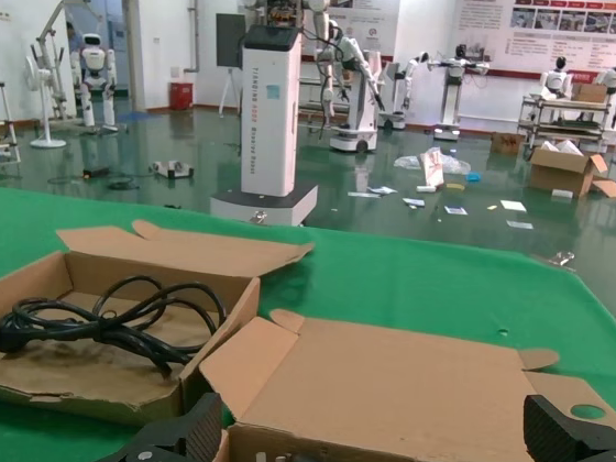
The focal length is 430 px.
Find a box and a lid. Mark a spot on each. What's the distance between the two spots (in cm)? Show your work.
Box: at (87, 377), depth ≈ 38.7 cm
Lid: at (191, 251), depth ≈ 60.4 cm
Difference in the image plane ≈ 10.5 cm
Depth difference = 60.4 - 38.7 = 21.7 cm
Total distance = √(difference in the image plane² + depth difference²) = √(10.5² + 21.7²) = 24.1 cm
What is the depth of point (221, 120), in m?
6.74
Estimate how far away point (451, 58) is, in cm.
640.5
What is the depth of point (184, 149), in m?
5.00
